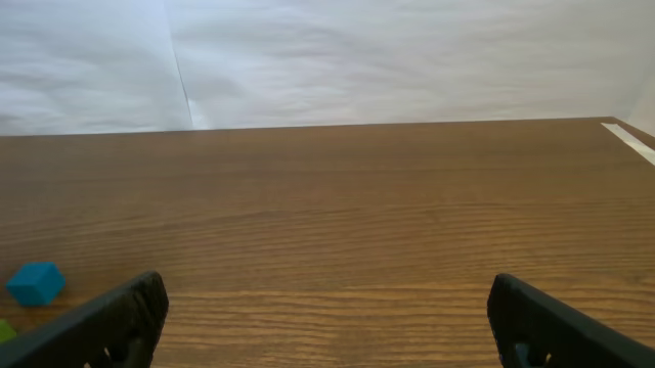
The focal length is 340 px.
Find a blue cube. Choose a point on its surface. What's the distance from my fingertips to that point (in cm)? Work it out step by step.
Where the fingertips would meet: pixel (327, 290), depth ≈ 9.9 cm
Blue cube: pixel (36, 284), depth ≈ 29.8 cm
Forward = object depth - fingertip depth = 29.8 - 9.9 = 19.9 cm
Right of the fingertips ≈ -26.0 cm
Down from the fingertips ≈ 5.7 cm
Straight-line distance = √(forward² + right² + down²) = √(19.9² + (-26.0)² + 5.7²) = 33.2 cm
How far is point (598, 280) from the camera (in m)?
0.313
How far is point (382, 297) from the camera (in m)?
0.305
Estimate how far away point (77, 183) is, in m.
0.493
